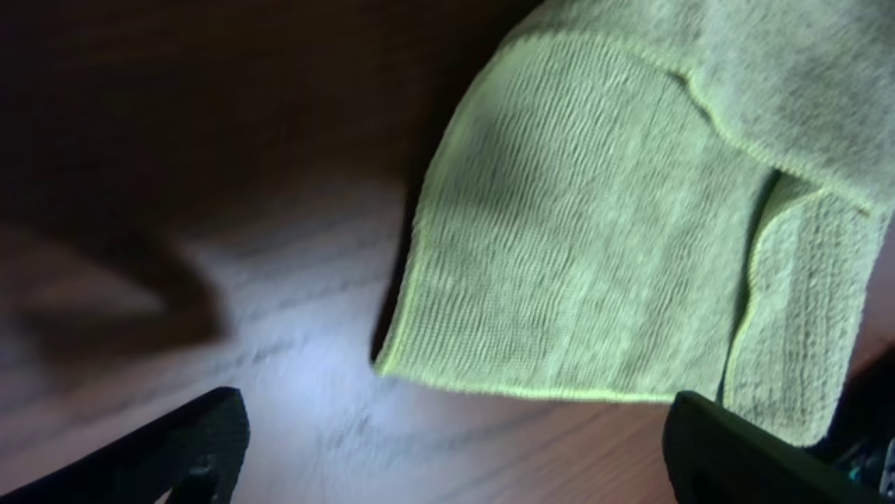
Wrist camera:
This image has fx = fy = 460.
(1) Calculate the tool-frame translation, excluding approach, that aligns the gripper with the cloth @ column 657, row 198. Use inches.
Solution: 2.8 inches right, 0.8 inches up
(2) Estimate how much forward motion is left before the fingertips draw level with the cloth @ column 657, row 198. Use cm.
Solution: 7.5 centimeters
